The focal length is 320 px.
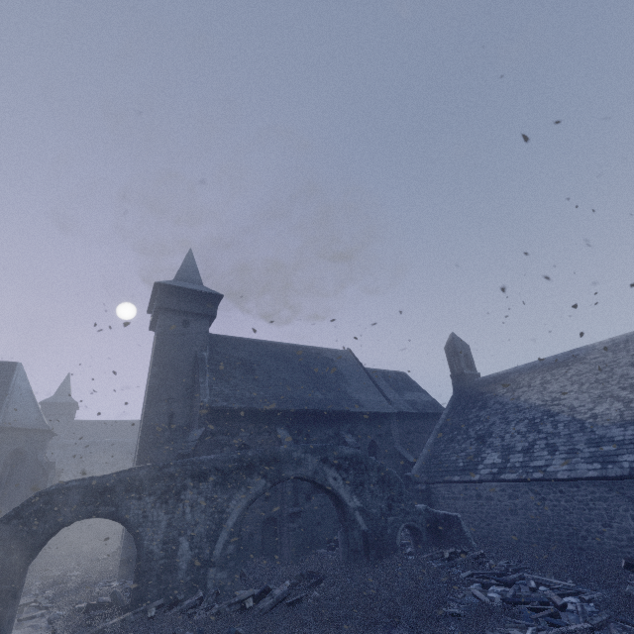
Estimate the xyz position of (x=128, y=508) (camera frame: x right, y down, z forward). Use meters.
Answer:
(-6.20, 6.30, 10.41)

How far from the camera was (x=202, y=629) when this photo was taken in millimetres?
7438

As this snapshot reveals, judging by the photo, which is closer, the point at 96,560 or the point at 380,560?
the point at 380,560

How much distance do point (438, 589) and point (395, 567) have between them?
343cm

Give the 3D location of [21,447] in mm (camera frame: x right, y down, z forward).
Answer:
(-17869, 7872, 19156)

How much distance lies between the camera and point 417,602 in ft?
28.1

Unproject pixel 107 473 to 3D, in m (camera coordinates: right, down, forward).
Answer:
(-21.71, 16.17, 32.84)

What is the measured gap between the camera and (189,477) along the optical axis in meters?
11.5

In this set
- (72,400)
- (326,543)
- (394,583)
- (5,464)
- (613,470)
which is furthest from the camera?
(72,400)

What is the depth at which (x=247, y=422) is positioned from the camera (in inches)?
681

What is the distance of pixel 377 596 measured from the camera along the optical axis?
8945 millimetres

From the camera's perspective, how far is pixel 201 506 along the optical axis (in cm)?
1135

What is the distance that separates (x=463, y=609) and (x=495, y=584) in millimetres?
2727

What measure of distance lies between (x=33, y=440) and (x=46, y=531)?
1427 cm

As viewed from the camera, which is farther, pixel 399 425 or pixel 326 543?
pixel 399 425

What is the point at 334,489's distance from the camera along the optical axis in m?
13.5

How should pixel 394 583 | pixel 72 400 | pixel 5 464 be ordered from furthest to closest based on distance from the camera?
pixel 72 400 → pixel 5 464 → pixel 394 583

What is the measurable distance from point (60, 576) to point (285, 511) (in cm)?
1065

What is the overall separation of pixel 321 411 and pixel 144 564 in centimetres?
1108

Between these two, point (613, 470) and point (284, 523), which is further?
point (284, 523)

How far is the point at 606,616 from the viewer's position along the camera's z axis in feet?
24.4

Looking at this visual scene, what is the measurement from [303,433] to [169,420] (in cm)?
755

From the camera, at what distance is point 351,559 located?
12.6 m
